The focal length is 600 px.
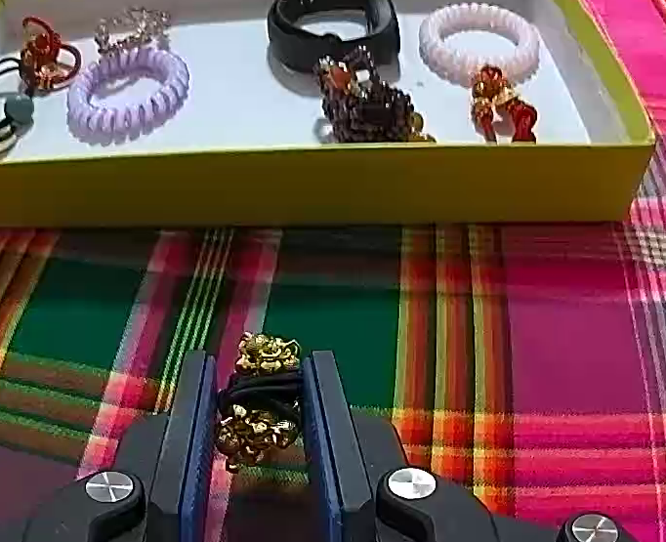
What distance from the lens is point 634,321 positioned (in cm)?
16.0

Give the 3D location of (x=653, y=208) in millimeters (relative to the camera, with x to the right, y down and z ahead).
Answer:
(111, -19, 185)

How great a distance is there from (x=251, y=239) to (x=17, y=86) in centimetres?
15.7

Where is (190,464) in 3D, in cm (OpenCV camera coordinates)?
(-2.1, 3.0, 8.6)

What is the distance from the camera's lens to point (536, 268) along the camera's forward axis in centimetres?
17.3

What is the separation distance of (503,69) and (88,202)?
0.16 meters

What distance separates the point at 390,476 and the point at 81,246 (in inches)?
5.56

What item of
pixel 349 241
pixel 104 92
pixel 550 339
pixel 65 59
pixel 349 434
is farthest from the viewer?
pixel 65 59

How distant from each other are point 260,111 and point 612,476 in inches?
6.73

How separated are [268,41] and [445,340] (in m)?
0.16

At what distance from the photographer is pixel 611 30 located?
0.25 meters

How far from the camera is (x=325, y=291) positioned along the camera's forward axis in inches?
6.74

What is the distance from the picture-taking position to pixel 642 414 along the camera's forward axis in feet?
0.47

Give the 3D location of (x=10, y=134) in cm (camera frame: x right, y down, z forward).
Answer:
(-13.2, -5.5, 21.7)

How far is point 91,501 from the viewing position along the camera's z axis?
0.07 meters

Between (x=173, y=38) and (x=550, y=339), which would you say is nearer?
(x=550, y=339)

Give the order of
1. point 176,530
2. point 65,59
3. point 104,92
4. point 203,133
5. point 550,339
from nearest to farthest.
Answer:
point 176,530 < point 550,339 < point 203,133 < point 104,92 < point 65,59

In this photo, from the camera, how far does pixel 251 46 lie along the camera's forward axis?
0.25 meters

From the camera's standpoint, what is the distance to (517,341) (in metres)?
0.16

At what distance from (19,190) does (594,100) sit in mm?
202

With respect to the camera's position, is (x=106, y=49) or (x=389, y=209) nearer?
(x=389, y=209)

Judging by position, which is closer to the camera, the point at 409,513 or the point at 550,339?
the point at 409,513

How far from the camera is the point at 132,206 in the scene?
0.583ft
